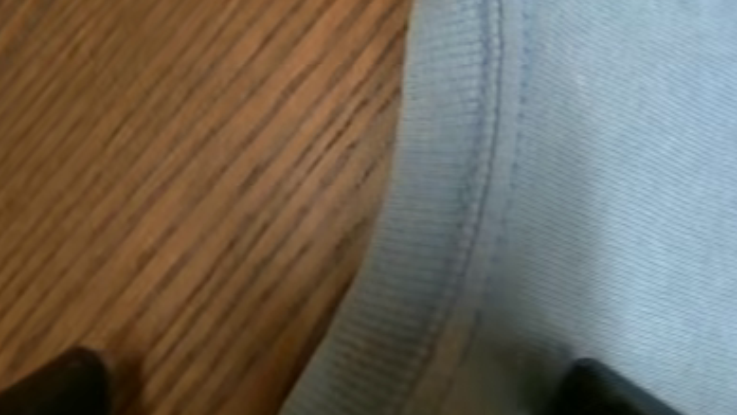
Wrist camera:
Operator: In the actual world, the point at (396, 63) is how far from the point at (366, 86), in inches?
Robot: 0.3in
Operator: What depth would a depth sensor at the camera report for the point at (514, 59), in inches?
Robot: 4.1in
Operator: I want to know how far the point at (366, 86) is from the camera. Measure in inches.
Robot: 4.4in
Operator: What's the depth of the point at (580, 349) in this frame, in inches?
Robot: 3.9in
